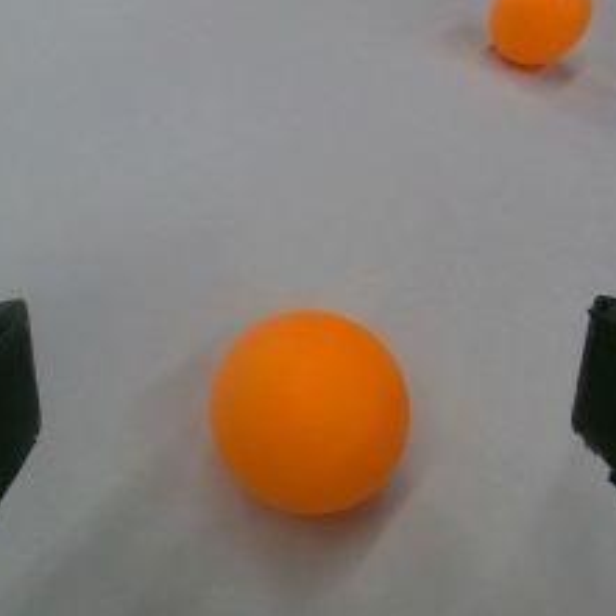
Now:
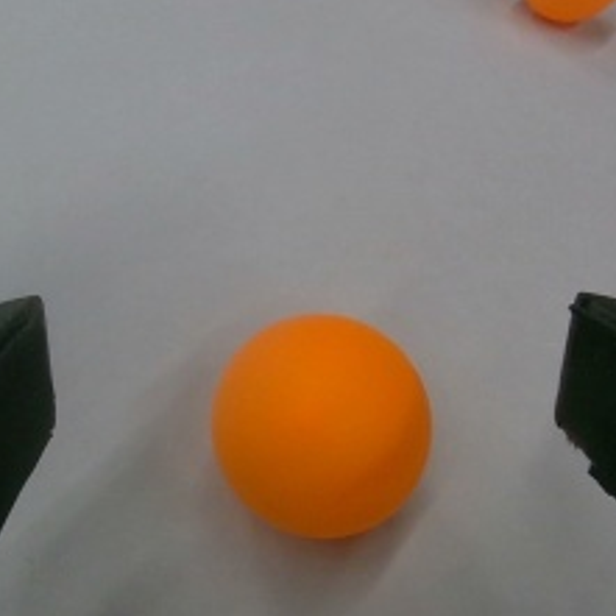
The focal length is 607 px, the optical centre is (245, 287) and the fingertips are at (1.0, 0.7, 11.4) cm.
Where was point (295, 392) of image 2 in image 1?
[285, 377]
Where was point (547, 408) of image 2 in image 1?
[554, 412]
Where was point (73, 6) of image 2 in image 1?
[74, 41]
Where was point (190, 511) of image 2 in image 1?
[191, 495]
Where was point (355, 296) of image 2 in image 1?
[341, 305]
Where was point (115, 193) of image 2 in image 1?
[113, 210]
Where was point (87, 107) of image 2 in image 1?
[86, 132]
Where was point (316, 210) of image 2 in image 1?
[303, 227]
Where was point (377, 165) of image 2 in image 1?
[361, 189]
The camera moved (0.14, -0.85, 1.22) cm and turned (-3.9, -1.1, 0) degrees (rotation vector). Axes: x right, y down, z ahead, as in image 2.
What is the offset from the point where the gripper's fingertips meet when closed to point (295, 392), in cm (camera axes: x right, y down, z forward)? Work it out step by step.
Same point in image 1: (285, 377)
Lens distortion: small
Without the rotation = (285, 377) rotated by (3.9, 1.1, 0) degrees = (296, 335)
Parallax in y = 335 - 392 = -57 px
Pixels from centre = 335 - 287 = 48 px
Depth = (focal length * move down - pixels from centre * move ahead) / parallax = (607 * (-0.85) - 48 * 1.22) / (-57) = (-515.95 - 58.56) / (-57) = -574.51 / (-57) = 10.1 cm
Right of the camera = (x - centre x) * depth / focal length = (295 - 245) * 10.1 / 607 = 0.8 cm
Down from the camera = (y - centre y) * depth / focal length = (392 - 287) * 10.1 / 607 = 1.7 cm
From the fingertips = (right, down, depth) - fingertips = (0.8, 1.7, 10.1) - (1.0, 0.7, 11.4) = (-0.2, 1.0, -1.3) cm
Would the fingertips close on that exact spot? yes
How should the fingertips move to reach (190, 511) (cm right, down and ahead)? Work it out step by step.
Same point in image 1: (191, 495)
Lens distortion: small
Without the rotation = (191, 495) rotated by (3.9, 1.1, 0) degrees = (204, 450)
Parallax in y = 450 - 511 = -61 px
Pixels from centre = 450 - 287 = 163 px
Depth = (focal length * move down - pixels from centre * move ahead) / parallax = (607 * (-0.85) - 163 * 1.22) / (-61) = (-515.95 - 198.86) / (-61) = -714.81 / (-61) = 11.7 cm
Right of the camera = (x - centre x) * depth / focal length = (190 - 245) * 11.7 / 607 = -1.1 cm
Down from the camera = (y - centre y) * depth / focal length = (511 - 287) * 11.7 / 607 = 4.3 cm
From the fingertips = (right, down, depth) - fingertips = (-1.1, 4.3, 11.7) - (1.0, 0.7, 11.4) = (-2.1, 3.6, 0.3) cm
Would the fingertips close on that exact spot? no
